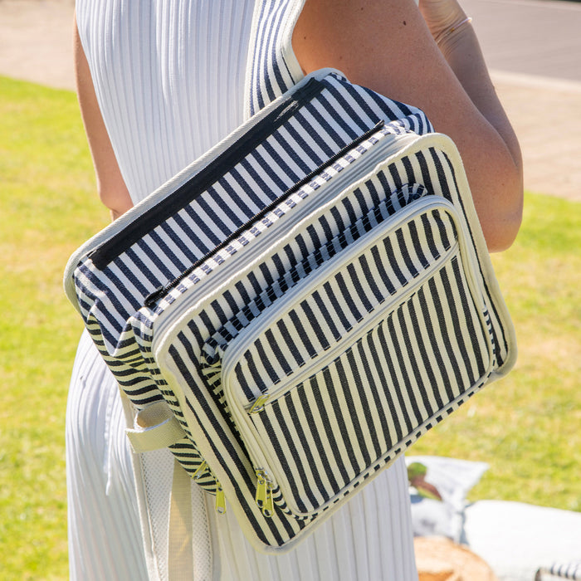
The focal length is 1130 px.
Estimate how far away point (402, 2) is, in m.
1.026
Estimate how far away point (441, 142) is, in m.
1.007
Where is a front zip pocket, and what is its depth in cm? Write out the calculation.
Position in the image: (358, 358)
Edges: (261, 470), (460, 233)
Size in the image = √((460 − 261)² + (470 − 233)²) = 309 px
Real size ≈ 28.7 cm
Depth = focal length × real size / size in the image = 1130 × 28.7 / 309 = 105.0 cm
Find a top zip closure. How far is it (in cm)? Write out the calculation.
Position in the image: (303, 212)
Edges: (153, 339), (415, 135)
Size in the image = √((415 − 153)² + (339 − 135)²) = 332 px
Real size ≈ 29.9 cm
Depth = focal length × real size / size in the image = 1130 × 29.9 / 332 = 101.8 cm
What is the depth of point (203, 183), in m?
1.040
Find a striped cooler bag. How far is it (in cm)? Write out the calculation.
Position in the image: (297, 305)
Edges: (187, 471), (423, 116)
Size in the image = √((423 − 187)² + (471 − 116)²) = 426 px
Real size ≈ 39.0 cm
Depth = focal length × real size / size in the image = 1130 × 39.0 / 426 = 103.5 cm
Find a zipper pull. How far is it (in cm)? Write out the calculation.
Position in the image: (264, 493)
Edges: (261, 469), (267, 516)
Size in the image = √((267 − 261)² + (516 − 469)²) = 47 px
Real size ≈ 4.4 cm
Depth = focal length × real size / size in the image = 1130 × 4.4 / 47 = 105.8 cm
